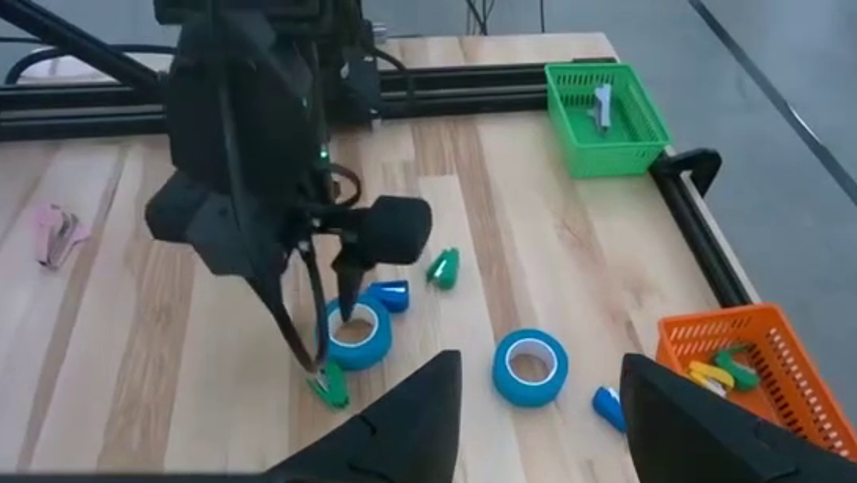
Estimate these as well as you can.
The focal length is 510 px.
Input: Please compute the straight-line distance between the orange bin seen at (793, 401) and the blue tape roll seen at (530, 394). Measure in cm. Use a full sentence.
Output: The distance of the orange bin seen at (793, 401) from the blue tape roll seen at (530, 394) is about 21.6cm.
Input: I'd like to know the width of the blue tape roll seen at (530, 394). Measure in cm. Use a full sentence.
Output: To fit around the blue tape roll seen at (530, 394), the fingers should spread 6.0cm.
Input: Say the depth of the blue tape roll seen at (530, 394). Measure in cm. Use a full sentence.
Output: In this image, the depth of the blue tape roll seen at (530, 394) is roughly 40.7cm.
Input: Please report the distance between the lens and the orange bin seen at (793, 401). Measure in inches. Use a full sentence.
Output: The range from the camera to the orange bin seen at (793, 401) is 16.4in.
